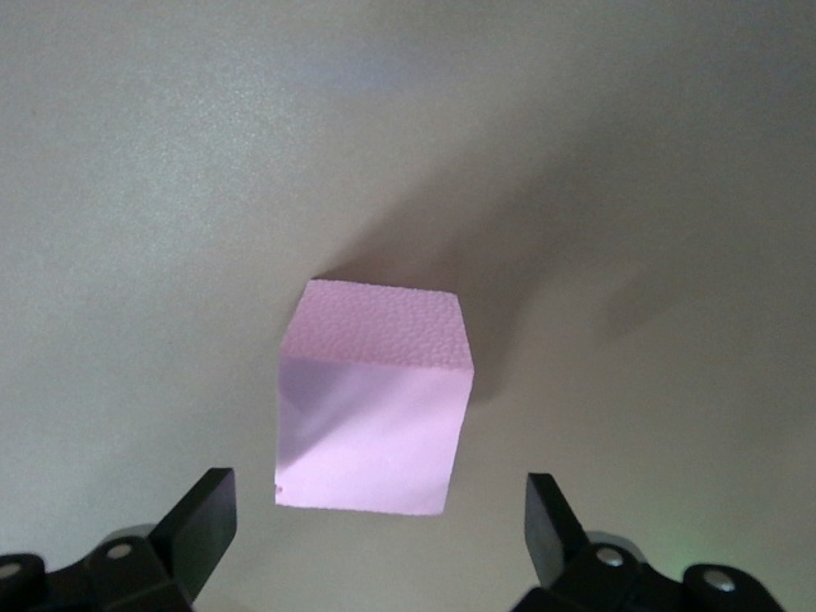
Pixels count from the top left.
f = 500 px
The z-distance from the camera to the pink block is 5.9 inches.
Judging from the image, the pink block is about 3.2 inches long.
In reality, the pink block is 2.3 inches wide.
